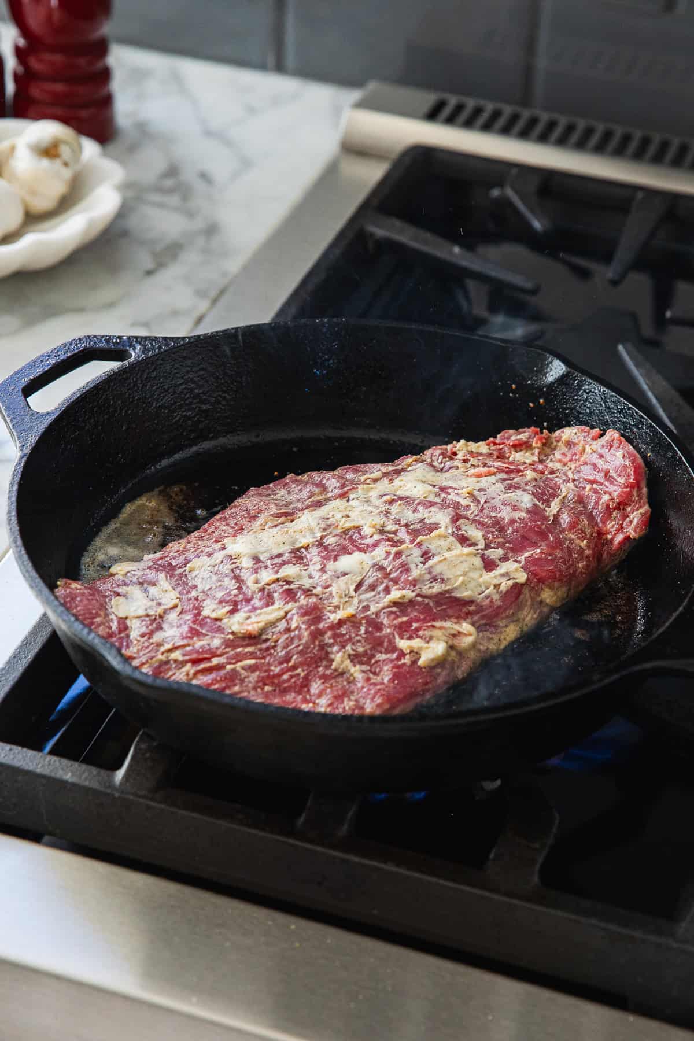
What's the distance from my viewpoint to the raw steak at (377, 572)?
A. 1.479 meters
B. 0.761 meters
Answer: B.
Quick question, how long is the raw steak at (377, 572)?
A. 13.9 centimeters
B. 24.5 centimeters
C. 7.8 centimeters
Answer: B.
